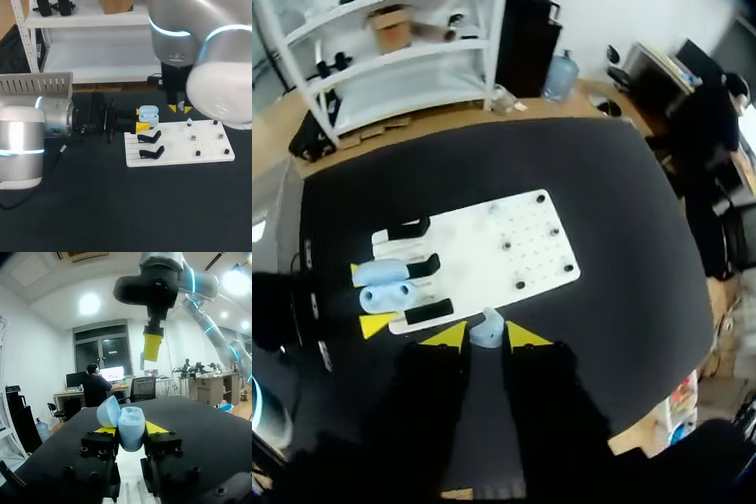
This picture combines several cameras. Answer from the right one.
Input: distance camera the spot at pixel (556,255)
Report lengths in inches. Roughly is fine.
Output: Maybe 13 in.
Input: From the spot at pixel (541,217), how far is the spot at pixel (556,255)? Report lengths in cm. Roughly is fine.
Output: I'd say 6 cm.
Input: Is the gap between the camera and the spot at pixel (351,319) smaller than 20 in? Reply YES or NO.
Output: YES.
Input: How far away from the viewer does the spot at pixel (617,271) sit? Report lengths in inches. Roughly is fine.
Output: The camera is 14 in from the spot at pixel (617,271).
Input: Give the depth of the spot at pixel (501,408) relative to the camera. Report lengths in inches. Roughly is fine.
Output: Approximately 11 in.
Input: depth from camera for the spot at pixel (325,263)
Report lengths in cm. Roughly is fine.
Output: The spot at pixel (325,263) sits about 28 cm away.
